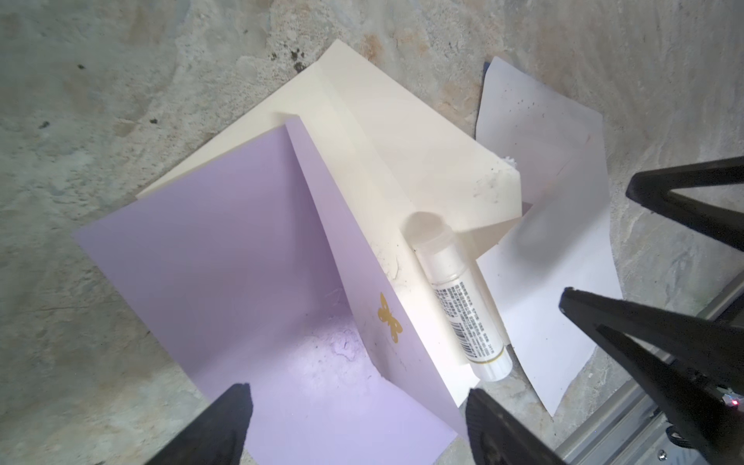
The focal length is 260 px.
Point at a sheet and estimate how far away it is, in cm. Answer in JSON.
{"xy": [548, 138], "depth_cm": 20.1}
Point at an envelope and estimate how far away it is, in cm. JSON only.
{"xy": [404, 163], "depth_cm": 15.5}
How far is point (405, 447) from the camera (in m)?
0.174
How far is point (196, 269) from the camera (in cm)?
12.9
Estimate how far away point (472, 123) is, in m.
0.179
